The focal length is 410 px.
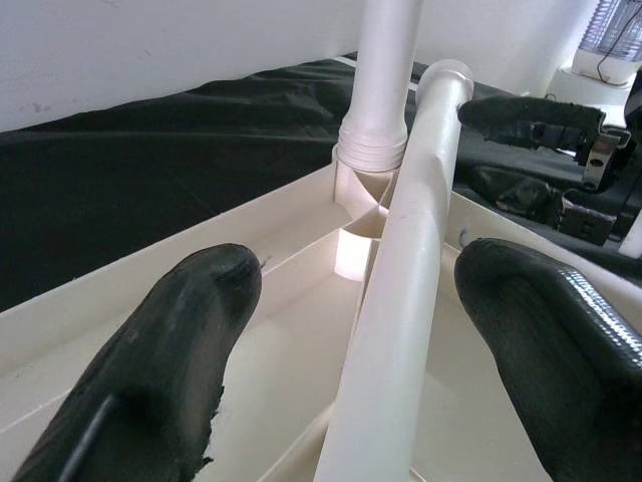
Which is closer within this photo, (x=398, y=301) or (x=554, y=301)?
(x=554, y=301)

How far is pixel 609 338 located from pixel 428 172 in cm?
19.8

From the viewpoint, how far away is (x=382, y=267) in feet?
0.67

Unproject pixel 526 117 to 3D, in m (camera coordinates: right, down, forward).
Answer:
(0.122, -0.076, 0.250)

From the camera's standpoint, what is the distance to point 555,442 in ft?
0.22

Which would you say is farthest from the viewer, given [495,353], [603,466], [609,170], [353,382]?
[609,170]

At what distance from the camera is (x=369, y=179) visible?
296mm

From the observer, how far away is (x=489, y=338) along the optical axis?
86mm

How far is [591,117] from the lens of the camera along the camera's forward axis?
23.1cm

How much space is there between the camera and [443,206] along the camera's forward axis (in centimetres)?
23.5

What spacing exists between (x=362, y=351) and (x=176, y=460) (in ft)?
0.35

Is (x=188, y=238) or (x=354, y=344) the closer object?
(x=354, y=344)

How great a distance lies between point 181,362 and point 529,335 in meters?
0.06

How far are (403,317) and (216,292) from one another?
0.11 meters

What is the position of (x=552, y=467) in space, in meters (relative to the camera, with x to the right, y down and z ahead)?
(0.037, 0.038, 0.068)

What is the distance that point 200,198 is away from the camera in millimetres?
311

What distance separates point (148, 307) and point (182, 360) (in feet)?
0.04

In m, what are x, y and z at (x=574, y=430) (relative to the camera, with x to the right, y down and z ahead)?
(0.038, 0.029, 0.062)

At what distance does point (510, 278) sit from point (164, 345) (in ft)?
0.20

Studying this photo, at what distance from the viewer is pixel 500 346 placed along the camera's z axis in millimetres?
80

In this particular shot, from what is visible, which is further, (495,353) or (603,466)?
(495,353)

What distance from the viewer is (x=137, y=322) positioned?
2.54 inches

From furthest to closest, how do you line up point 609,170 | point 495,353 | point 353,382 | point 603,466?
1. point 609,170
2. point 353,382
3. point 495,353
4. point 603,466
